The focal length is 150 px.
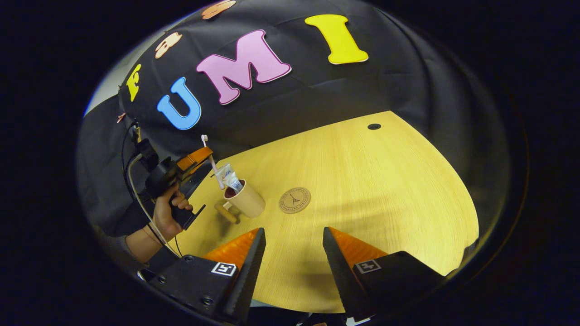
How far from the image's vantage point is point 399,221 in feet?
0.577

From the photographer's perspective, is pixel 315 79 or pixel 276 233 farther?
pixel 315 79

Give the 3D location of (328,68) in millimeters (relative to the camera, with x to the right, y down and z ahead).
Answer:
(144, -421, 410)

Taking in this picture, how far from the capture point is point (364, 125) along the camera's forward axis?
483 mm

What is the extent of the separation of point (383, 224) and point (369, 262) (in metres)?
0.171

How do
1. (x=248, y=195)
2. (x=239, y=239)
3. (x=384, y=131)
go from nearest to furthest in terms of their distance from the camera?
(x=239, y=239), (x=248, y=195), (x=384, y=131)

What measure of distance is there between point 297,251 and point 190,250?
0.393 metres

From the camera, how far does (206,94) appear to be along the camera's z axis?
51.4 centimetres

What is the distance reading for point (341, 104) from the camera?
0.529 metres

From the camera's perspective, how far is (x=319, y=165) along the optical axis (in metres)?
0.416

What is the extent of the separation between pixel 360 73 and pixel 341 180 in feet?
1.557

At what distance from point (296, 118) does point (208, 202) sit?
22.17 inches

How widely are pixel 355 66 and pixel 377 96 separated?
171mm

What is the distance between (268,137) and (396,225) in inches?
26.55

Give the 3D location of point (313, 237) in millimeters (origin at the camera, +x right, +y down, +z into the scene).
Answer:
(43, 149, 239)

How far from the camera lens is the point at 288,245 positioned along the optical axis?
0.809 ft

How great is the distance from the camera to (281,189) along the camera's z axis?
1.332 feet

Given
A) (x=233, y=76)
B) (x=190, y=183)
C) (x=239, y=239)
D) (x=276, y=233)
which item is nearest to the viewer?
(x=239, y=239)

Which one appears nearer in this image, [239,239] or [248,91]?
[239,239]

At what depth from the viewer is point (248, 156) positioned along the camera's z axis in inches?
28.75

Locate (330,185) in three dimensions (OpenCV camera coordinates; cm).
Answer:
(9.5, 5.0, 33.3)

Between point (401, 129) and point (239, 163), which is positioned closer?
point (401, 129)

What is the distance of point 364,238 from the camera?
0.623 feet
